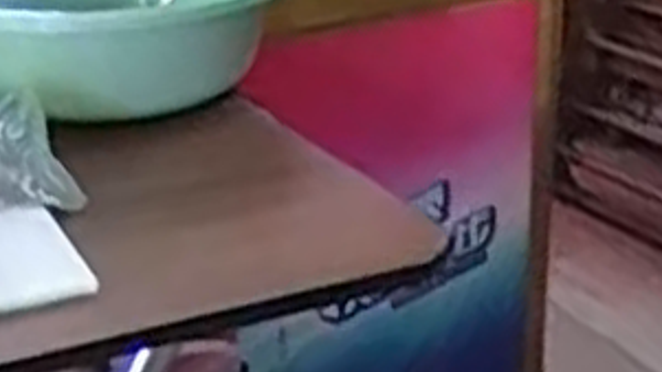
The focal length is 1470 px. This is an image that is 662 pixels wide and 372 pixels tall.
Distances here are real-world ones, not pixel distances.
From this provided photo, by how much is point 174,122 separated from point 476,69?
0.68m

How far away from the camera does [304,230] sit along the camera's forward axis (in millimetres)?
991

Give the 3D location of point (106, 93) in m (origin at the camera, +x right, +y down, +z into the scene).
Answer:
(-0.158, -0.065, 1.025)

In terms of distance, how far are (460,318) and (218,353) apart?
30.5 centimetres

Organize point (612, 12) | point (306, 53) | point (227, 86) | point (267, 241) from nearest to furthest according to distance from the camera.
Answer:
point (267, 241) → point (227, 86) → point (306, 53) → point (612, 12)

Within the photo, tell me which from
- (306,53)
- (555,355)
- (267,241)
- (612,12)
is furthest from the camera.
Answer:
(612,12)

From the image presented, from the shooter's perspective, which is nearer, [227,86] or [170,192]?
[170,192]

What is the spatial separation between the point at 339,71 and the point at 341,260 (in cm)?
64.8

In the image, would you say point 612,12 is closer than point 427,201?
No

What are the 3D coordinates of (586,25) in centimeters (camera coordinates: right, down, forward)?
(43.3, -27.4, 256.0)

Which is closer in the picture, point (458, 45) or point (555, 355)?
point (458, 45)

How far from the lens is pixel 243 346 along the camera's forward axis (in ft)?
5.04

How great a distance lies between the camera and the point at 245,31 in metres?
1.10

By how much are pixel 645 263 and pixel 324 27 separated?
98.7 cm

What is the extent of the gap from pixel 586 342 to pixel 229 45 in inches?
45.04

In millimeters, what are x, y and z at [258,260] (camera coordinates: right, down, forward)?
(-47, 48, 944)

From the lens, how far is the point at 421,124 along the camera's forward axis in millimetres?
1695

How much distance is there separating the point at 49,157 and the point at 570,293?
4.510 ft

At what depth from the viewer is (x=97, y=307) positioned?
817 mm

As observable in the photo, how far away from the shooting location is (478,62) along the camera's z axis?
1681 mm

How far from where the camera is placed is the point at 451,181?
165.0 cm

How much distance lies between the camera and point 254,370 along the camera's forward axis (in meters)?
1.55

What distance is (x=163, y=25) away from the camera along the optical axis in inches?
40.60
